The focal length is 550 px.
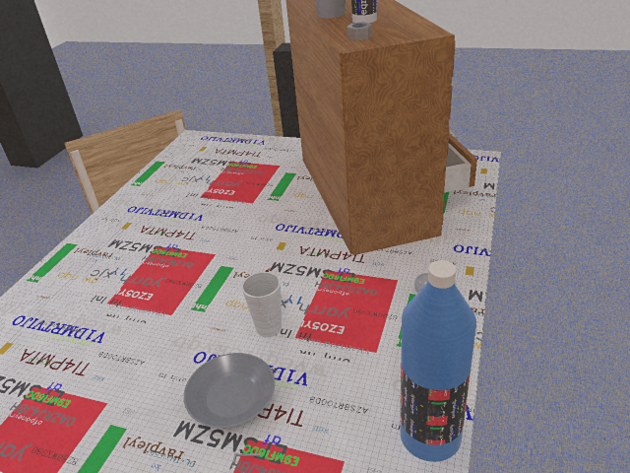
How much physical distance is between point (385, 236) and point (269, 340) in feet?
1.11

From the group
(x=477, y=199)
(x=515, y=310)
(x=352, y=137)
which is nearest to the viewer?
(x=352, y=137)

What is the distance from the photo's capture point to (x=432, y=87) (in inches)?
38.22

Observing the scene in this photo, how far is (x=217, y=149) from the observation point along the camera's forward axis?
1.60 metres

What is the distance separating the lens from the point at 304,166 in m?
1.47

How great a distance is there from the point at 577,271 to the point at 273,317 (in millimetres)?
1897

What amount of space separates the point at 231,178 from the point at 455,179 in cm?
60.4

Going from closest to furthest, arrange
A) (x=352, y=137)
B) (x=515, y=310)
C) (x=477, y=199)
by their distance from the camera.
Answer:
(x=352, y=137) → (x=477, y=199) → (x=515, y=310)

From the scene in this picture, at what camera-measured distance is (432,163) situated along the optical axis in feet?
3.48

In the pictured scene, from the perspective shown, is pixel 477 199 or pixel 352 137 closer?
pixel 352 137

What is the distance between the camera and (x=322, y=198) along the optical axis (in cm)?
133.3

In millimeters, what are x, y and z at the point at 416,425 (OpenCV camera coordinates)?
(135, 250, 724)

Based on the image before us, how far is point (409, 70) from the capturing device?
0.94 m

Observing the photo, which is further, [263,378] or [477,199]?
[477,199]

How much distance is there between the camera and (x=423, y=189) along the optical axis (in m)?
1.09

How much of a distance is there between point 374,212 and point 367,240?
69 mm

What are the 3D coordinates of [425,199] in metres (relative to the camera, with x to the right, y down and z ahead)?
(0.224, -0.075, 1.108)

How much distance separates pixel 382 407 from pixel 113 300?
58.1 centimetres

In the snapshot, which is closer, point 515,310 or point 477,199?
point 477,199

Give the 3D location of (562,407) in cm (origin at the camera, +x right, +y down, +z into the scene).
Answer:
(84.0, 57.9, 185.6)

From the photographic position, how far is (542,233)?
103.82 inches

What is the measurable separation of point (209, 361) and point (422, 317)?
0.43 meters

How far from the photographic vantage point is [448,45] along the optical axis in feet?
3.06
